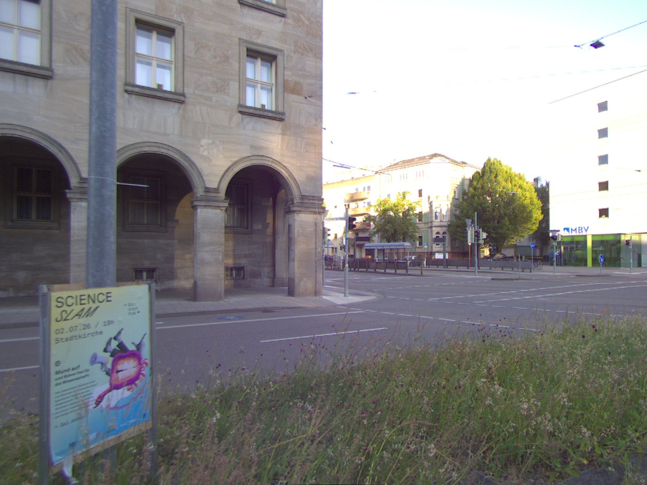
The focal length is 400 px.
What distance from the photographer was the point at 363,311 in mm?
11541

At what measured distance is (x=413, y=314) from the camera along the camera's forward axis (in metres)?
10.7

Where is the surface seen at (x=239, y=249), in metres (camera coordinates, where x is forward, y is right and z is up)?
(17.85, -3.75, -0.31)

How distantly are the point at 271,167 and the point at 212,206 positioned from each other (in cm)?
272

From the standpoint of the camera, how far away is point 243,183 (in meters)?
18.3

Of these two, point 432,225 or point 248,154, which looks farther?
point 432,225

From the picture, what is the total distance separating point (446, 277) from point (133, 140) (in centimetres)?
1947

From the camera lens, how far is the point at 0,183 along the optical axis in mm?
13956

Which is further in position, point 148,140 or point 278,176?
point 278,176

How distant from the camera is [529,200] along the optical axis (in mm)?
59353

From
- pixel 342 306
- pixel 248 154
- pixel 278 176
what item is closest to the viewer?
pixel 342 306

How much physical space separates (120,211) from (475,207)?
48738mm

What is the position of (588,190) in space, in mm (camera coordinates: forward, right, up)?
(51744, 35081, 6611)

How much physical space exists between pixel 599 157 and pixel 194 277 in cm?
5792

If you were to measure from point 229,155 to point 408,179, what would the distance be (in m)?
56.4

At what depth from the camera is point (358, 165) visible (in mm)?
78496

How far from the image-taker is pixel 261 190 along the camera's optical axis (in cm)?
1839

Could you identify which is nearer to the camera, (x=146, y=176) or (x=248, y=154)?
(x=248, y=154)

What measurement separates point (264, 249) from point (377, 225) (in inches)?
1923

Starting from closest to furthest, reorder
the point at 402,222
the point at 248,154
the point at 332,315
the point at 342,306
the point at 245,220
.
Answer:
the point at 332,315 < the point at 342,306 < the point at 248,154 < the point at 245,220 < the point at 402,222

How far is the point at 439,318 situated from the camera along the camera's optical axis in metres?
9.98

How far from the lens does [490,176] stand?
56.1m

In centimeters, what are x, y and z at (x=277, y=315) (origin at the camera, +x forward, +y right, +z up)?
(1105, -128, -193)
